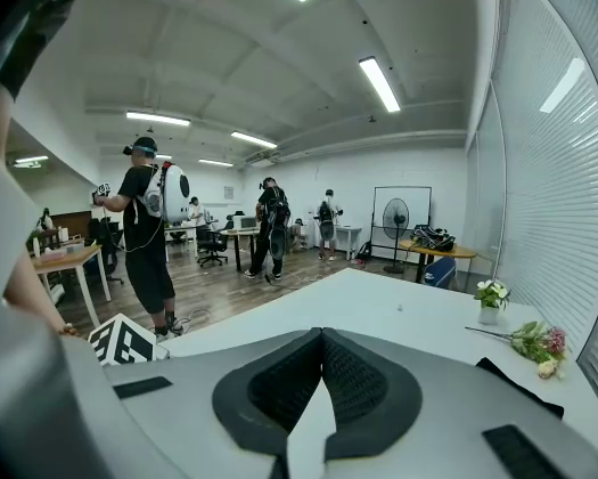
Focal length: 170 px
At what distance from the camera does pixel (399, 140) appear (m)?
3.01 m
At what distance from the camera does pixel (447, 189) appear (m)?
2.67 m
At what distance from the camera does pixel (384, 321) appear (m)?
0.47 m
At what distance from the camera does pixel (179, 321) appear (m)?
1.62 m
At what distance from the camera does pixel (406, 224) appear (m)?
2.97 m
